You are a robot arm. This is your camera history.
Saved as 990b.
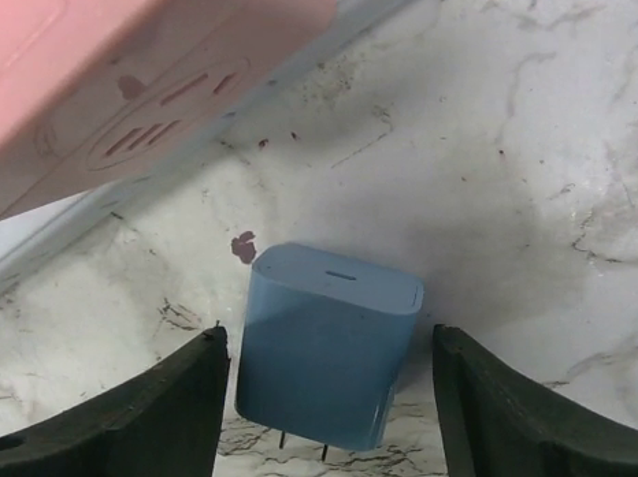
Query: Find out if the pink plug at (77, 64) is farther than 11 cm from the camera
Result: no
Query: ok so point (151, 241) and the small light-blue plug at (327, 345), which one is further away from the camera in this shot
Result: point (151, 241)
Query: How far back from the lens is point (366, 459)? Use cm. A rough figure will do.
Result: 17
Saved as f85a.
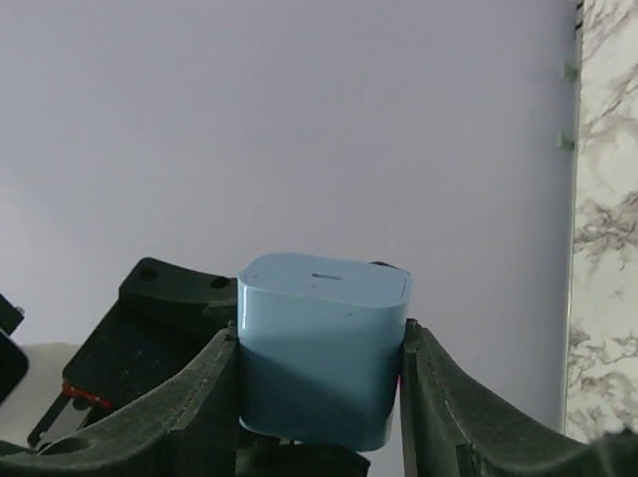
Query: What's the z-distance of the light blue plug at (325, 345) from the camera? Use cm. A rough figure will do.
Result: 13
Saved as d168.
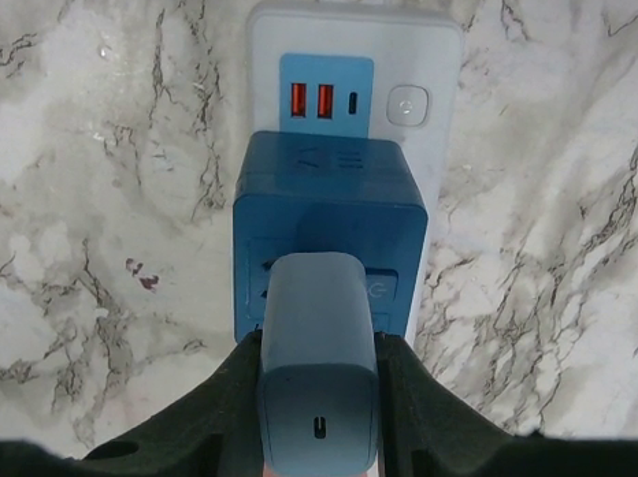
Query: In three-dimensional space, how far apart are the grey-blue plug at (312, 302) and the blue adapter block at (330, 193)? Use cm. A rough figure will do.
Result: 4
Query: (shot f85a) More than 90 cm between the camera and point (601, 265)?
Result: no
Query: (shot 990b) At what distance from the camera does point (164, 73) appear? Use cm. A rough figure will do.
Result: 7
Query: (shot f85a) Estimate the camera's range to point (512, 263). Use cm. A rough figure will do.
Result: 69
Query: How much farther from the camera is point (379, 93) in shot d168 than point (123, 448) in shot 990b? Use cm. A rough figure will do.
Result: 12
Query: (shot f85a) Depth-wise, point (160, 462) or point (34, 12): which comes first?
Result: point (160, 462)
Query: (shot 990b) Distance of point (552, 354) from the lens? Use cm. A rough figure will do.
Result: 14
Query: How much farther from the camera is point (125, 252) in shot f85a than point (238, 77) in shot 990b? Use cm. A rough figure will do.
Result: 53
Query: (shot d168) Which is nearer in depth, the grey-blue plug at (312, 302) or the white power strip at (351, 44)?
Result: grey-blue plug
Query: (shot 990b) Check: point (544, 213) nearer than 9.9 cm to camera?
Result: no
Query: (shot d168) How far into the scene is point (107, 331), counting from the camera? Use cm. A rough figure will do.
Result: 29
